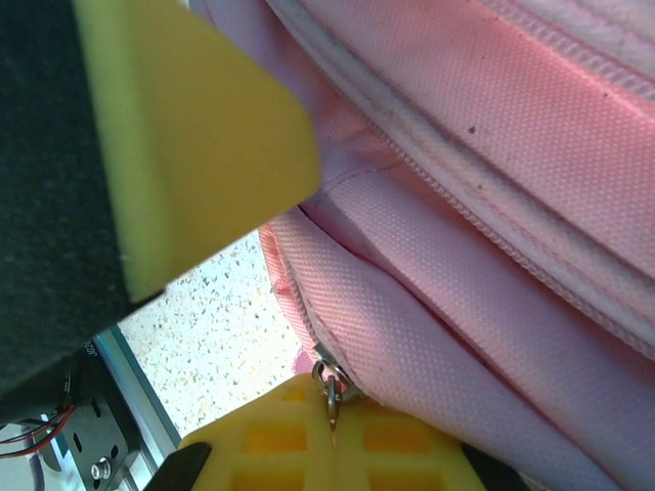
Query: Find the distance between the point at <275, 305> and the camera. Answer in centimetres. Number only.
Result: 20.1
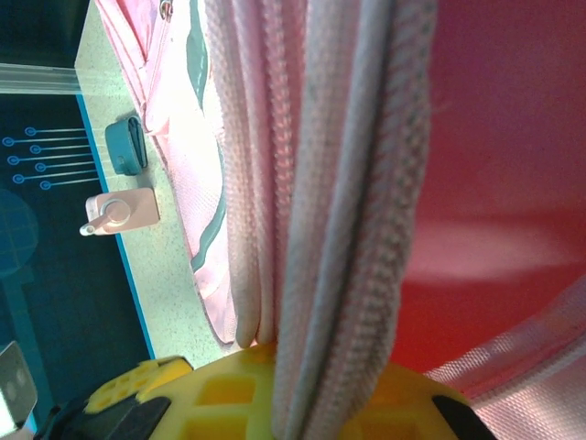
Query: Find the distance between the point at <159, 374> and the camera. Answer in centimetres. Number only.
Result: 23.4
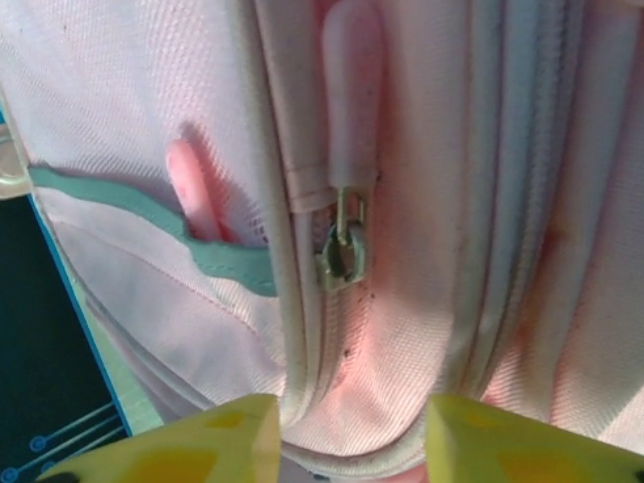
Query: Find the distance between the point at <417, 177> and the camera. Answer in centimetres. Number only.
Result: 9.3
